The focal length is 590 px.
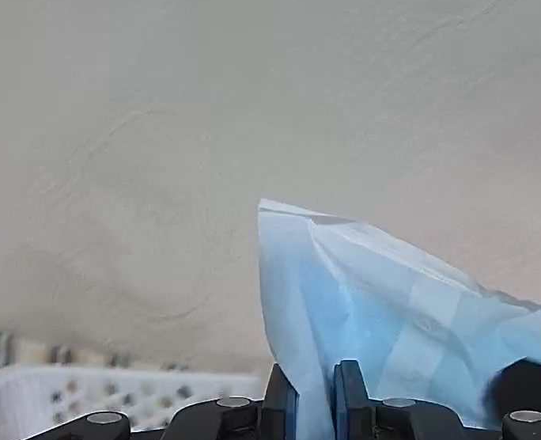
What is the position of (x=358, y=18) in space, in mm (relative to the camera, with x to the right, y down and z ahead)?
(65, -151, 419)

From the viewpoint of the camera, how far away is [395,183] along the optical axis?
0.439 m

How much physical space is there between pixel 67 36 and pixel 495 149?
1.145 ft

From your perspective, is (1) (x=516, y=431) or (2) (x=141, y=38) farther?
(2) (x=141, y=38)

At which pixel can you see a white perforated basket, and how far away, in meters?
(97, 395), 0.320 meters

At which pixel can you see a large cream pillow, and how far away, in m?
(287,55), 0.428 m

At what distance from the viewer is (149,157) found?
0.450 metres

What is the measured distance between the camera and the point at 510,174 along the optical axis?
42.9 cm

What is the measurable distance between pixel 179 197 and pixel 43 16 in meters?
0.188

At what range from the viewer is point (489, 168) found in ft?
1.409

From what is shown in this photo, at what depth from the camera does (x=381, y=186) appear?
440 millimetres

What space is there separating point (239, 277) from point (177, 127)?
127 mm

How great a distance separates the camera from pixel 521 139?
1.389ft

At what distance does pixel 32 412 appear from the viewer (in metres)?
0.315

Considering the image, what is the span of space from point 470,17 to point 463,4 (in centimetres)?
1.1

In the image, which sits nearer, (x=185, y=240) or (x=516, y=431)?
(x=516, y=431)

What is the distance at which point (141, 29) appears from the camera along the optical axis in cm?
43.2

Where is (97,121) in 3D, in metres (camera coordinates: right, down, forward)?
(-0.137, -0.078, 0.447)
